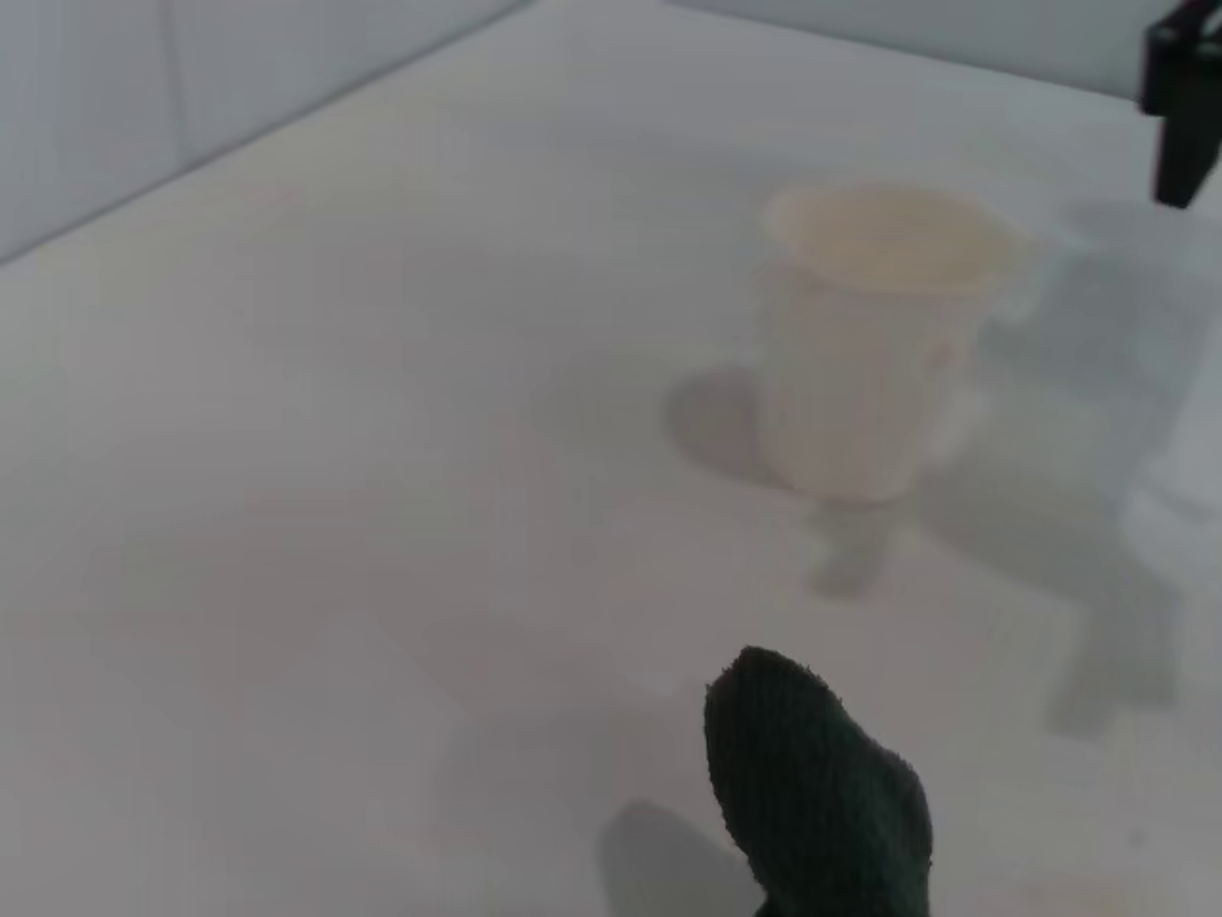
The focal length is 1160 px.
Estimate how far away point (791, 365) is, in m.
0.34
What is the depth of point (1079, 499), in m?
0.37
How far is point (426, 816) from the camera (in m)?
0.26
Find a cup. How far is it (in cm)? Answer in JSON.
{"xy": [875, 341], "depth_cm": 31.4}
